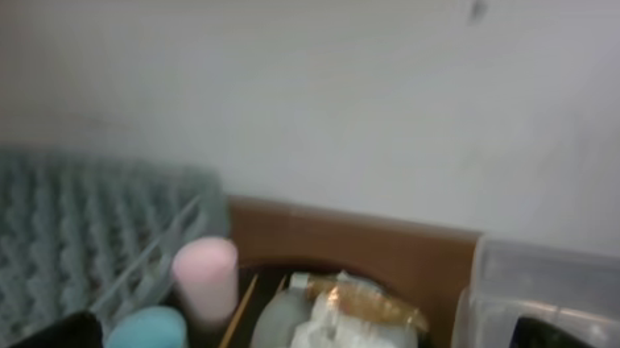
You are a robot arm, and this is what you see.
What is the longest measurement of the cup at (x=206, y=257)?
About 10.7 cm.
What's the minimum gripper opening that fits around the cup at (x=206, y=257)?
Just about 7.1 cm.
